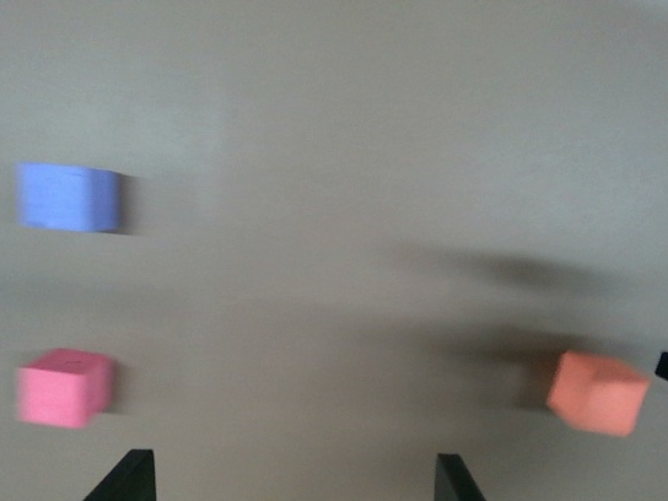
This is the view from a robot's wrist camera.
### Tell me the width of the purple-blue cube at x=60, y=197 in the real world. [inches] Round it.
about 2 inches

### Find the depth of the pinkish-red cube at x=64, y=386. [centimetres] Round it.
about 47 centimetres

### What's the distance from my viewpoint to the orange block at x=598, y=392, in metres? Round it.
about 0.47 metres

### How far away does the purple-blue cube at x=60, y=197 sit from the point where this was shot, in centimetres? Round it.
about 43 centimetres

